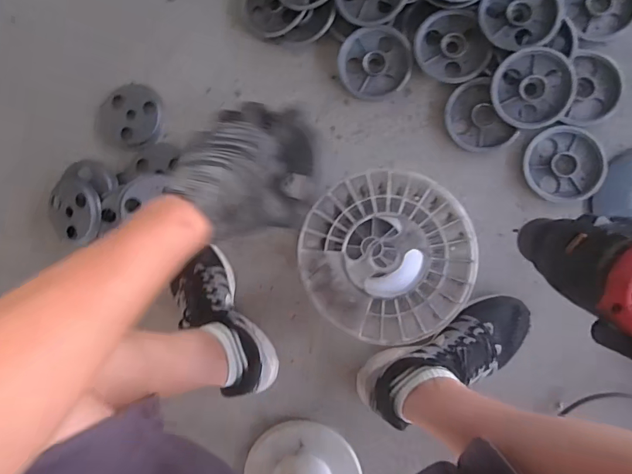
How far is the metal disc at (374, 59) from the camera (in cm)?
70.6
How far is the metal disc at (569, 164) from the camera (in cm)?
66.6
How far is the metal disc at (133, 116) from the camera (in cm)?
75.7
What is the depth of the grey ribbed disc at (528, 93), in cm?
65.4
